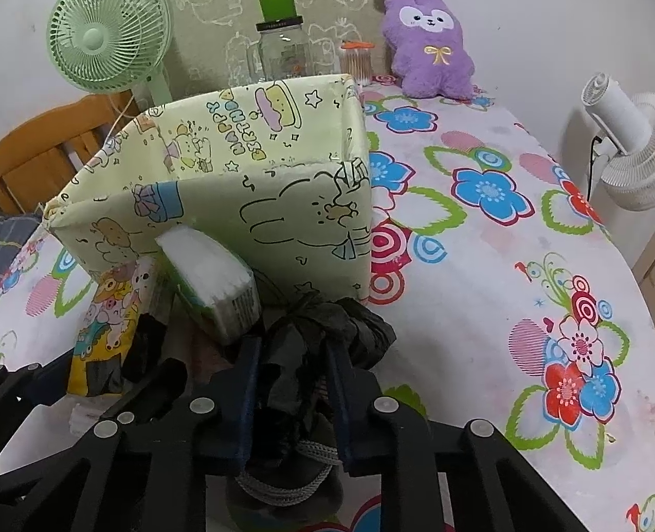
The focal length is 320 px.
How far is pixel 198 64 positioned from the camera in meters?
0.513

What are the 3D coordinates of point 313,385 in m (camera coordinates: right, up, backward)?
(-0.004, -0.042, -0.107)

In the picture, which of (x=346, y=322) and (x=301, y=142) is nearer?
(x=346, y=322)

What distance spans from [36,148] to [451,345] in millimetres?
1056

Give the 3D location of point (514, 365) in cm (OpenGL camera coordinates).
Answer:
(11.1, -5.7, -15.5)

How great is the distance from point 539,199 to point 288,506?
30.7cm

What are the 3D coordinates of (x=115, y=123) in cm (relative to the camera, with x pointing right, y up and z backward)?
(-45.4, 31.7, -52.7)

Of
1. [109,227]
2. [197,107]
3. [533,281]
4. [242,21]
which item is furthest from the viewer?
[242,21]

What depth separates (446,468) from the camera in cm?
6.5

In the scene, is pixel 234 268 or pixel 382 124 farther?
pixel 382 124

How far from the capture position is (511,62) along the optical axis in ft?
1.550

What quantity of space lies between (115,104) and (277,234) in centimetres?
66.3

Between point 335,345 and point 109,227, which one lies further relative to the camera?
point 109,227

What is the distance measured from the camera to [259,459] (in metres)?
0.098

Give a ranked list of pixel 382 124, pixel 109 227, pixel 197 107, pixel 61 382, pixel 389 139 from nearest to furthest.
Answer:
pixel 61 382 < pixel 109 227 < pixel 197 107 < pixel 389 139 < pixel 382 124

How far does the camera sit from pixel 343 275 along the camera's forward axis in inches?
6.67

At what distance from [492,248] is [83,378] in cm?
26.8

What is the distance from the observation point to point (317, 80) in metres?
0.225

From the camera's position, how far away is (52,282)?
24.1cm

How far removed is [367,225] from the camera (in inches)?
5.80

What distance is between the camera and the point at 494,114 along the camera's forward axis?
38.2 cm

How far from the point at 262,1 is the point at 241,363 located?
1.608 feet

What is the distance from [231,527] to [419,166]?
0.320 meters
